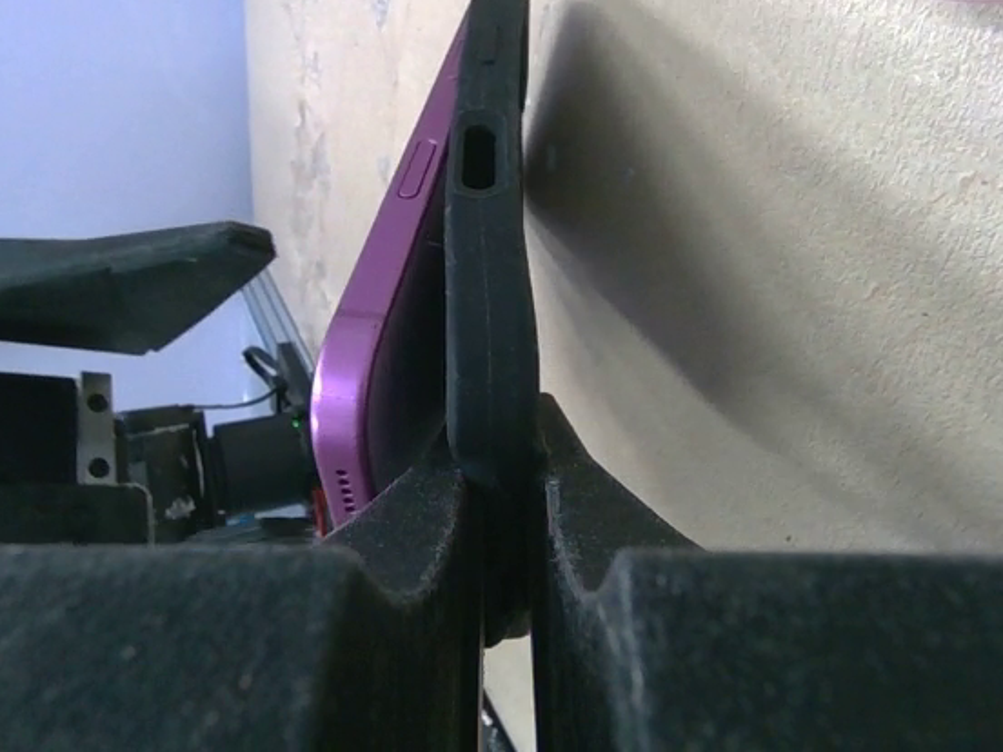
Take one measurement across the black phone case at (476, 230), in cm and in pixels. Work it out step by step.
Physical size ≈ 1.1 cm
Edge pixels: (445, 231), (521, 230)
Size in the image = √((521 − 445)² + (231 − 230)²) = 76 px
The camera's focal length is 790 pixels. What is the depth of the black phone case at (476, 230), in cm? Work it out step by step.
Distance from the camera = focal length × physical size ÷ size in the image = 790 × 1.1 ÷ 76 = 11.4 cm
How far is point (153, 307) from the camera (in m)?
0.20
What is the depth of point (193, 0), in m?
0.62
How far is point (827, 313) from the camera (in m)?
0.14
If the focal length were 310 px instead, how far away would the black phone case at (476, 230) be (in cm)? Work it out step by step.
Distance from the camera = focal length × physical size ÷ size in the image = 310 × 1.1 ÷ 76 = 4.5 cm
